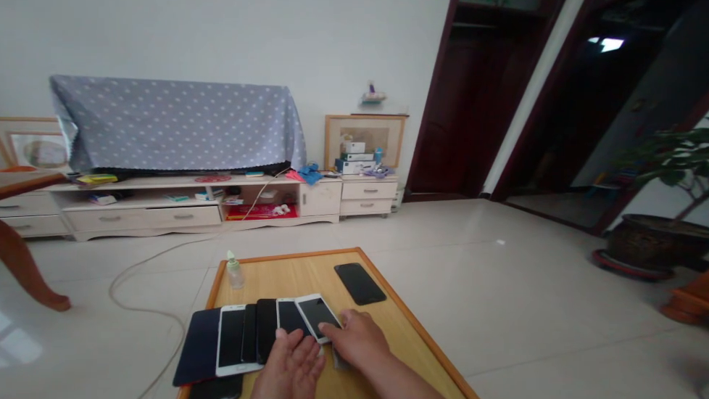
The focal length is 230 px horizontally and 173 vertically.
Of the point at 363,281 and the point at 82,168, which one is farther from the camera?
the point at 82,168

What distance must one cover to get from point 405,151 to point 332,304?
2.064 m

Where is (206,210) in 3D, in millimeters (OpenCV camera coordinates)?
(-1072, 109, 1521)

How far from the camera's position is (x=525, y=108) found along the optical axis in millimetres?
2389

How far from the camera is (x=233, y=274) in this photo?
521 mm

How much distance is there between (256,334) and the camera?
39.6 cm

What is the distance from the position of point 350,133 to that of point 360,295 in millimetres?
1833

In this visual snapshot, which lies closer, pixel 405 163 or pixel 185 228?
pixel 185 228

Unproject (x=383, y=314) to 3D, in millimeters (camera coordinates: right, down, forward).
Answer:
(59, 330, 503)

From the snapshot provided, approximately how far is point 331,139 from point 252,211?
1.024 metres

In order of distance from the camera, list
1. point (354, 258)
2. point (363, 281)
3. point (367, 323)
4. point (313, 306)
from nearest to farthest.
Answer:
point (367, 323) → point (313, 306) → point (363, 281) → point (354, 258)

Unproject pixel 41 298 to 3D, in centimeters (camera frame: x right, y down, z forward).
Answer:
(-149.1, 62.6, 87.4)

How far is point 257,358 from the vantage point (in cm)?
35.6

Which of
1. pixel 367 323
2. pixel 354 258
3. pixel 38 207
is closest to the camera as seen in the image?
pixel 367 323

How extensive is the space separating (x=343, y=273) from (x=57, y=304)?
1.473 metres

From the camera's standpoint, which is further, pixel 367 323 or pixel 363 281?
pixel 363 281

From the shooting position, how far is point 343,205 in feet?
6.140

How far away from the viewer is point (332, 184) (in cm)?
172.2

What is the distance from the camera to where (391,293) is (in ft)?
1.850

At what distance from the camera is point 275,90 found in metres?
1.444

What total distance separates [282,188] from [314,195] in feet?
1.267

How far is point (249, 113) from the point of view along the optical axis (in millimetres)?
1451

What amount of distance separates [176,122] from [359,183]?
1.353 meters
